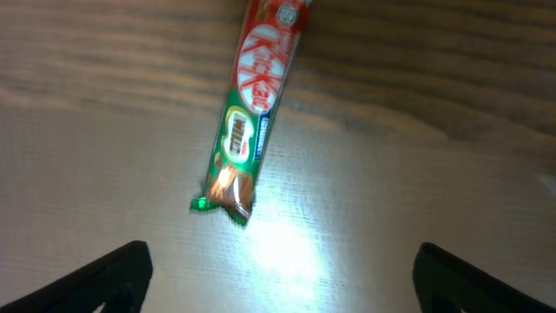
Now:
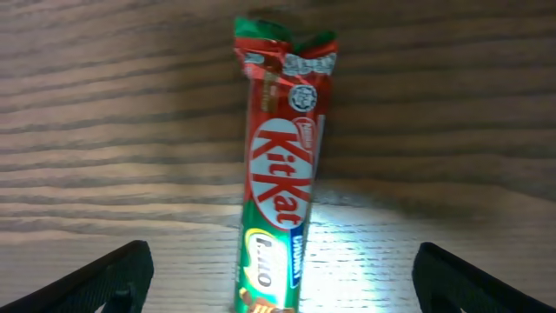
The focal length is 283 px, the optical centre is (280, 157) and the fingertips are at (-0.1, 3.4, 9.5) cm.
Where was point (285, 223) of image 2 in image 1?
[258, 106]
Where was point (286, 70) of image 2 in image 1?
out of view
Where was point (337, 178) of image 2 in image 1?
[301, 89]
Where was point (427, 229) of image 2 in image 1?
[358, 139]
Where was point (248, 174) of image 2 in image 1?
[236, 64]
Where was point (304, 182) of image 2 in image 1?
[278, 77]
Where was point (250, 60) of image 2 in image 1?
out of view
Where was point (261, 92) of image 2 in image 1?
[258, 2]
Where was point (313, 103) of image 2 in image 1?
[294, 19]
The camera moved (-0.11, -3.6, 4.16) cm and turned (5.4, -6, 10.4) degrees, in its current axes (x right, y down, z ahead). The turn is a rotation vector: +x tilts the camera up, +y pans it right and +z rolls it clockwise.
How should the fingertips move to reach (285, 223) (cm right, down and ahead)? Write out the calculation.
Match in image 1: (258, 106)
Lens distortion: small
With the camera's turn undone = (258, 106) rotated by (-5.4, 6, -10.4) degrees = (281, 135)
Disparity in y = 135 - 223 = -88 px
Pixels from centre = 135 - 157 = -22 px
Depth = (focal length · move down - pixels from centre · move ahead) / disparity = (283 · (-3.6) - (-22) · 4.16) / (-88) = (-1018.8 - (-91.52)) / (-88) = -927.28 / (-88) = 10.5 cm
Right of the camera = (x - centre x) · depth / focal length = (285 - 280) · 10.5 / 283 = 0.2 cm
Down from the camera = (y - centre y) · depth / focal length = (223 - 157) · 10.5 / 283 = 2.4 cm
Offset = (right, down, depth) - fingertips = (0.2, 2.4, 10.5) - (-0.1, 3.4, 9.5) = (0.3, -1.0, 1.0) cm
Would closing now pinch that exact spot? maybe
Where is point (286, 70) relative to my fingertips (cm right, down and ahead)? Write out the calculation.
Match in image 1: out of view, so can't triangulate
Depth by eye ≈ 9.7 cm
Right of the camera = (x - centre x) · depth / focal length = (286 - 280) · 9.7 / 283 = 0.2 cm
Down from the camera = (y - centre y) · depth / focal length = (70 - 157) · 9.7 / 283 = -3.0 cm
Offset = (right, down, depth) - fingertips = (0.2, -3.0, 9.7) - (-0.1, 3.4, 9.5) = (0.3, -6.4, 0.2) cm
Would closing now pinch that exact spot? no
